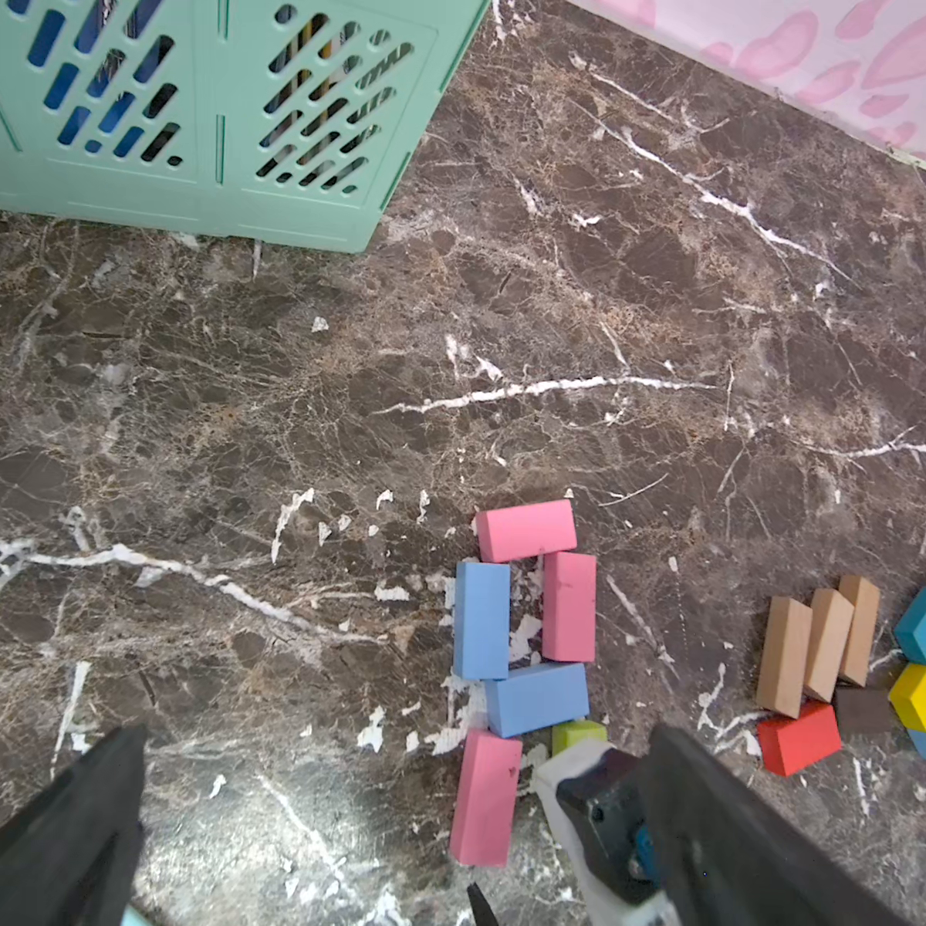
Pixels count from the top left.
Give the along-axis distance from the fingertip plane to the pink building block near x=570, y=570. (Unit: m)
about 0.19m

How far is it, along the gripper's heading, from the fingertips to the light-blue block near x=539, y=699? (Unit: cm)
about 15cm

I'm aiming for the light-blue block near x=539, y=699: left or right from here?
right

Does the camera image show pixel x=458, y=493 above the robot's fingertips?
yes

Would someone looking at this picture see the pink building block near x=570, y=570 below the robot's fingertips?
no

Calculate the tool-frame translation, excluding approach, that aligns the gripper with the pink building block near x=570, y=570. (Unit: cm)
right: 11cm, down: 11cm

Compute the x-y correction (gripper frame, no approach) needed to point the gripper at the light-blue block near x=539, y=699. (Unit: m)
right: 0.08m, down: 0.16m

